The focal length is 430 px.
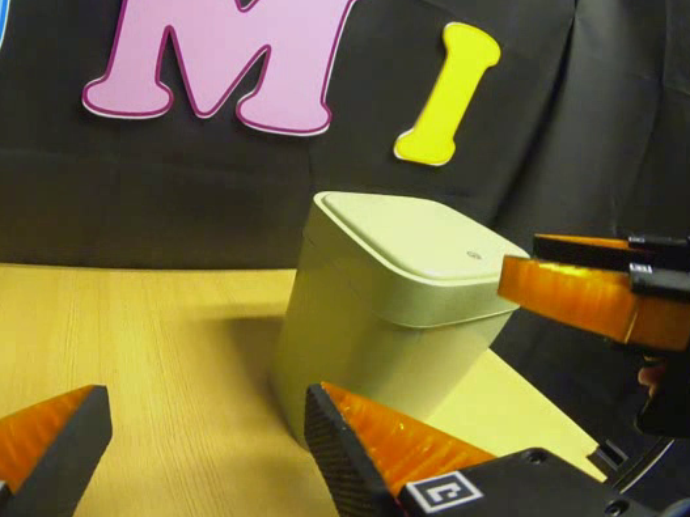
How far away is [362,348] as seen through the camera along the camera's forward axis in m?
0.379

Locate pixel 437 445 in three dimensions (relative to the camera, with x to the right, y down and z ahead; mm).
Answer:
(34, 66, 120)

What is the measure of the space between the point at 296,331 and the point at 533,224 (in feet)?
2.249

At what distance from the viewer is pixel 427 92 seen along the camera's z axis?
23.45 inches

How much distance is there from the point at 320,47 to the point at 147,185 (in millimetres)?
318

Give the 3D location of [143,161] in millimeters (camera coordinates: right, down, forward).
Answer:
(-259, -143, 486)

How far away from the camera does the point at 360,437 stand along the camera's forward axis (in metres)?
0.125

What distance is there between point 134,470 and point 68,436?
1.046 ft

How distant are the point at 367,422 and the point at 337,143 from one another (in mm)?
518

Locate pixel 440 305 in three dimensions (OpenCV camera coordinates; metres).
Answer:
(0.082, 0.045, 0.347)

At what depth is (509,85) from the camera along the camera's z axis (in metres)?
0.698

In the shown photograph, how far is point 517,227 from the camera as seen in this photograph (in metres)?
0.935

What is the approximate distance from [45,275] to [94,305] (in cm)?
11.5

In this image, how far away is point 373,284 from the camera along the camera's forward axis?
1.150ft

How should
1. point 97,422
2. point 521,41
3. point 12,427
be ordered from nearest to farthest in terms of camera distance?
point 12,427 → point 97,422 → point 521,41

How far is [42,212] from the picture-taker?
17.93 inches

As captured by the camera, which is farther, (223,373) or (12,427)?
(223,373)

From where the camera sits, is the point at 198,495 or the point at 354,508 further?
the point at 198,495

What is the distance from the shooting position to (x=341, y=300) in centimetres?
39.1

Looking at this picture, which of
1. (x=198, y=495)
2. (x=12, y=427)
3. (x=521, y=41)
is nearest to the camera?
(x=12, y=427)

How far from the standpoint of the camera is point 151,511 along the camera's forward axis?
0.988 ft

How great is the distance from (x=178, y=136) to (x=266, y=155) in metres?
0.132

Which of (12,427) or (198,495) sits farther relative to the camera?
(198,495)
